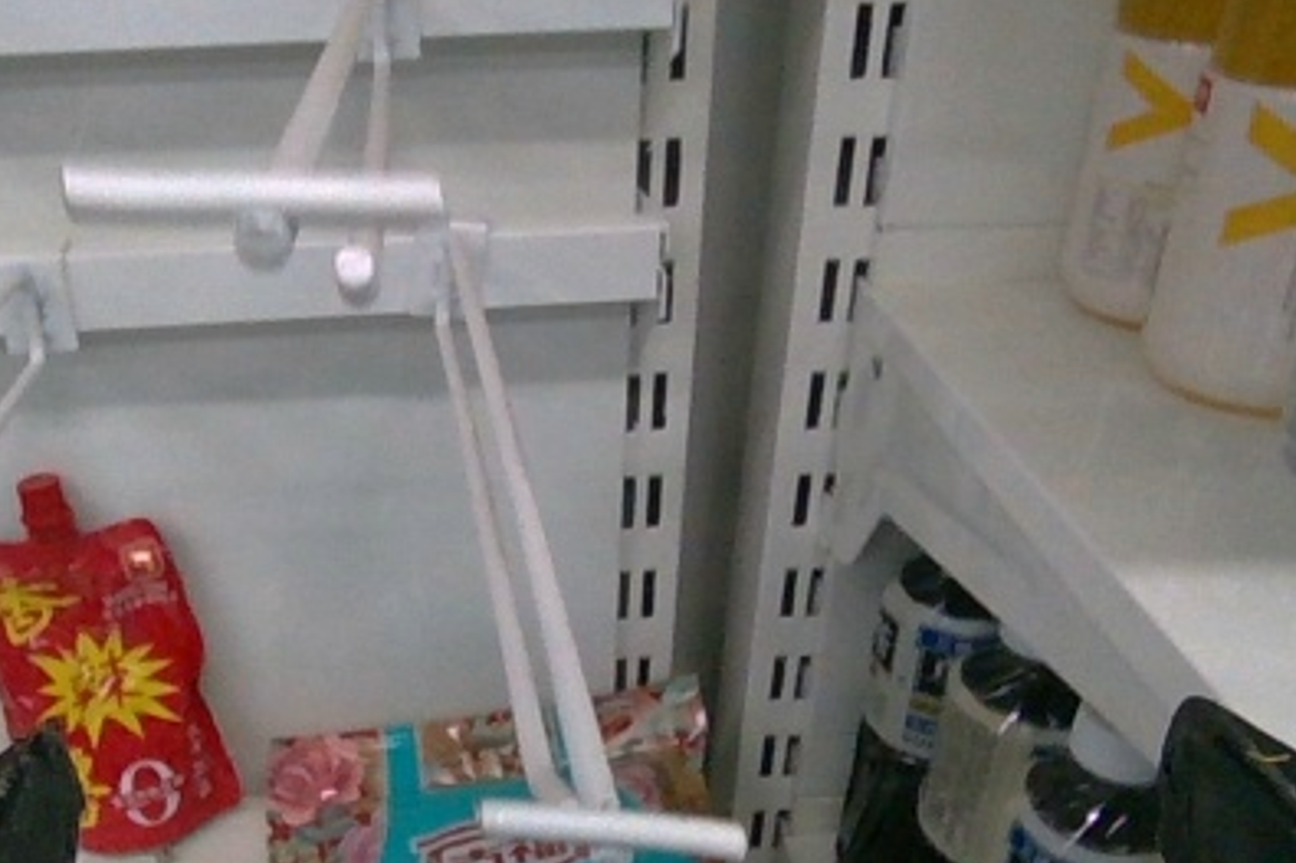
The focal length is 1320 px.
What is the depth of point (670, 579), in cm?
61.3
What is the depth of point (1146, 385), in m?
0.444
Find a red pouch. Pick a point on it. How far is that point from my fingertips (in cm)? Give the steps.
Where the fingertips would meet: pixel (613, 798), depth ≈ 10.0 cm
Red pouch: pixel (80, 621), depth ≈ 55.3 cm
Forward = object depth − fingertip depth = 55.3 − 10.0 = 45.3 cm
Right of the fingertips ≈ -18.4 cm
Down from the fingertips ≈ 2.8 cm
Distance = √(forward² + right² + down²) = √(45.3² + (-18.4)² + 2.8²) = 49.0 cm
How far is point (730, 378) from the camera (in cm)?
58.3
